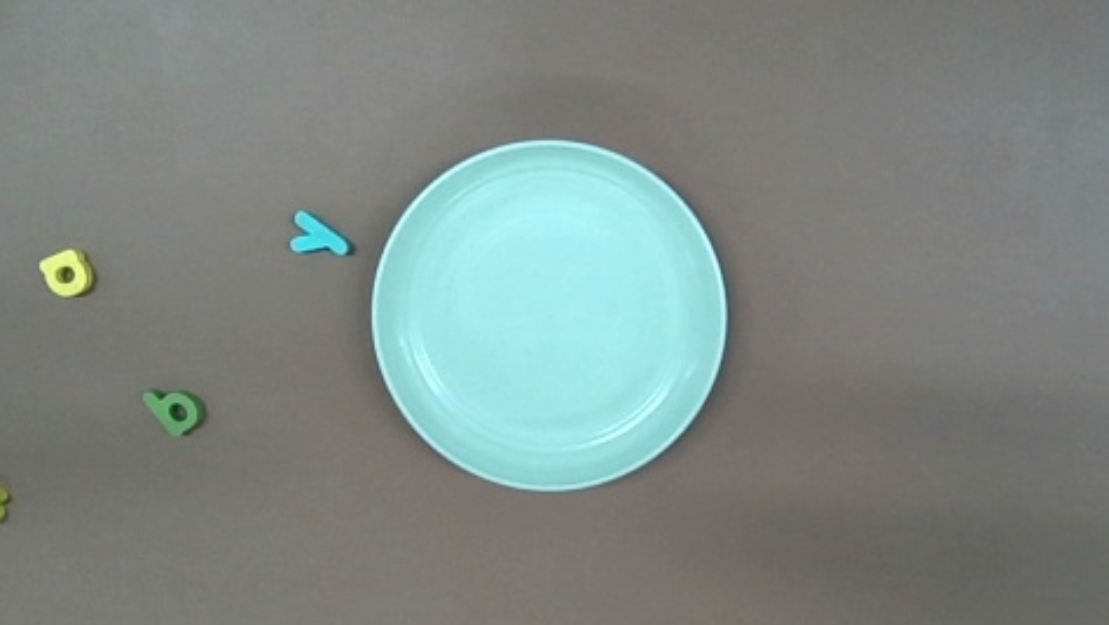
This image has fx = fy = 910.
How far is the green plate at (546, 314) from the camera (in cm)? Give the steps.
Actual size ≈ 20.1 cm
Edge pixels: (370, 316), (728, 316)
Apparent size = 728 − 370 = 358 px
Depth = focal length × actual size ÷ apparent size = 910 × 20.1 ÷ 358 = 51.1 cm
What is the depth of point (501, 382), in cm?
53.5
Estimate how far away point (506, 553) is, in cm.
56.1
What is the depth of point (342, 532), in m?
0.561
